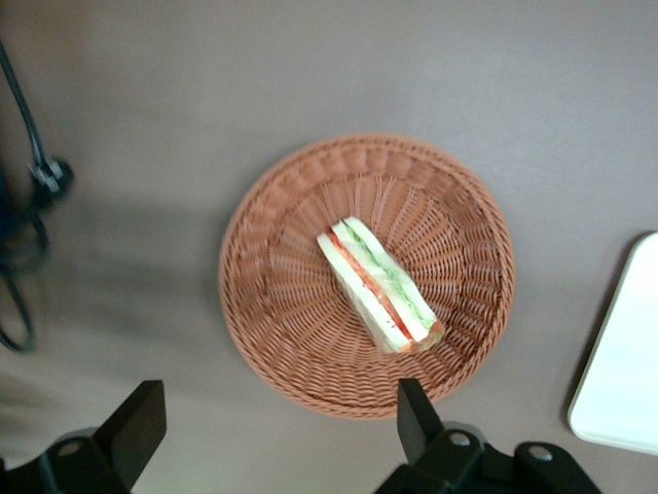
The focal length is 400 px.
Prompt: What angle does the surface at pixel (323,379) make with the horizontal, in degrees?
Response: roughly 59 degrees

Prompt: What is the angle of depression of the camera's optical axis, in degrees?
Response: roughly 78 degrees

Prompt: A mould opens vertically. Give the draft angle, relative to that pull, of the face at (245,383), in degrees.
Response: roughly 90 degrees

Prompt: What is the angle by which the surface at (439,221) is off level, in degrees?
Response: roughly 8 degrees

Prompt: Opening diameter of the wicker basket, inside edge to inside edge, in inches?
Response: roughly 11 inches

